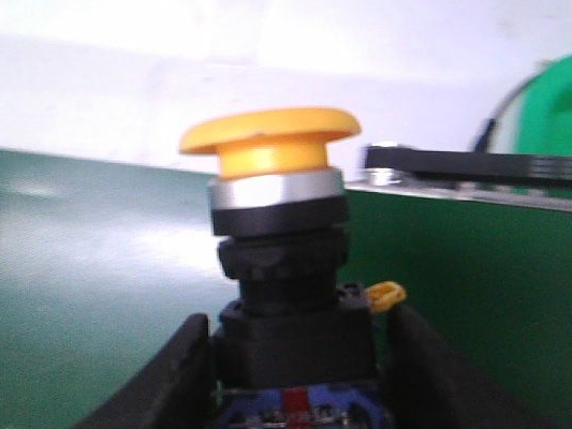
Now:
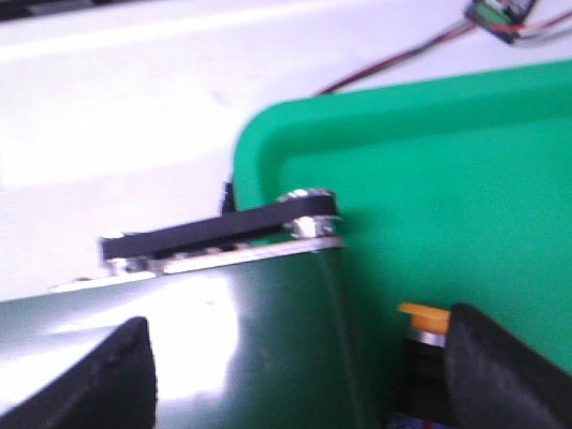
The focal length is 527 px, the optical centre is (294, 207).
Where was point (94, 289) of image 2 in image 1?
[387, 195]
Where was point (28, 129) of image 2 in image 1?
[288, 7]
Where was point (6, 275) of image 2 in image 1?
hidden
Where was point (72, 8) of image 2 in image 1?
out of view
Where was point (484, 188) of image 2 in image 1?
out of view
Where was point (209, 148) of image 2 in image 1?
[469, 76]
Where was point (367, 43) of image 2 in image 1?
out of view
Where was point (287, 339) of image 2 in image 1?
[567, 299]
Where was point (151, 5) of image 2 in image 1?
out of view
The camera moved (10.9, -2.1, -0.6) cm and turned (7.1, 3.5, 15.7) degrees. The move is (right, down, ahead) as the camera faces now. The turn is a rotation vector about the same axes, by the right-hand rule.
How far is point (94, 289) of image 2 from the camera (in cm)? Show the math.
Same point in image 1: (387, 195)
Lens distortion: small
Corrected for the turn = (387, 195) rotated by (-7.1, -3.5, -15.7) degrees = (357, 239)
Parallax in x = 357 - 94 = 263 px
Pixels from centre = 357 - 294 = 63 px
Depth = (focal length × move right - pixels from centre × move ahead) / parallax = (527 × 10.9 - 63 × (-0.6)) / 263 = (5744.3 - (-37.8)) / 263 = 5782.1 / 263 = 22.0 cm
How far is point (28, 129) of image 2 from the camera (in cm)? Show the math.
Same point in image 1: (288, 7)
Lens distortion: small
Corrected for the turn = (288, 7) rotated by (-7.1, -3.5, -15.7) degrees = (213, 90)
Parallax in x = 213 - 28 = 185 px
Pixels from centre = 213 - 294 = -81 px
Depth = (focal length × move right - pixels from centre × move ahead) / parallax = (527 × 10.9 - (-81) × (-0.6)) / 185 = (5744.3 - 48.6) / 185 = 5695.7 / 185 = 30.8 cm
